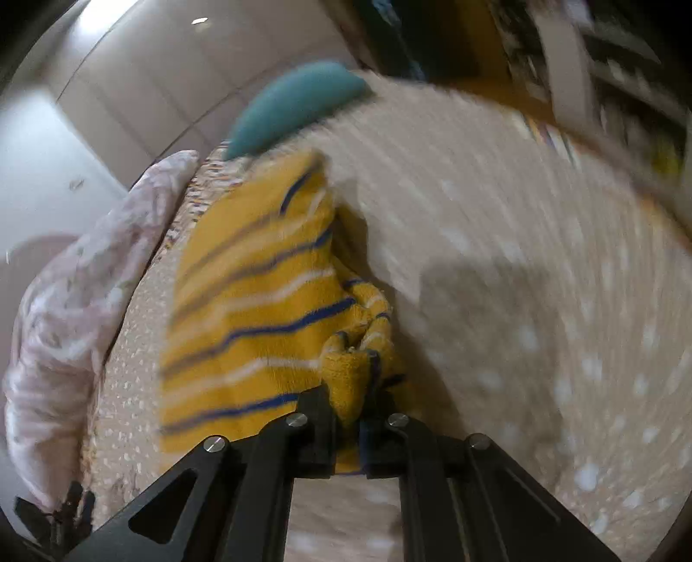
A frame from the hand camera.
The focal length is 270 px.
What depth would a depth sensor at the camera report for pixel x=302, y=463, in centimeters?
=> Approximately 6.4 centimetres
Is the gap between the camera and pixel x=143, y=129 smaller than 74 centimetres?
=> Nope
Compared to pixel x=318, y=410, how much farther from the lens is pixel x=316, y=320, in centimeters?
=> Approximately 4.9 centimetres
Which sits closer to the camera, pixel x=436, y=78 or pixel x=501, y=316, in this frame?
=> Pixel x=501, y=316
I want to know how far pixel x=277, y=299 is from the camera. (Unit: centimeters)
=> Approximately 15.4 centimetres
